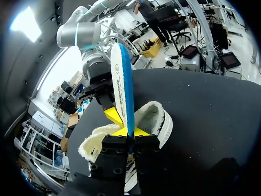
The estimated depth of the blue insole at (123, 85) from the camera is 8 cm.
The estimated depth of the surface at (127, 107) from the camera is 8 cm.
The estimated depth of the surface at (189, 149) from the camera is 10 cm.
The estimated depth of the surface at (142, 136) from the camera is 9 cm.
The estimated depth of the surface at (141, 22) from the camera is 457 cm.
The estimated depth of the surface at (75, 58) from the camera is 348 cm.
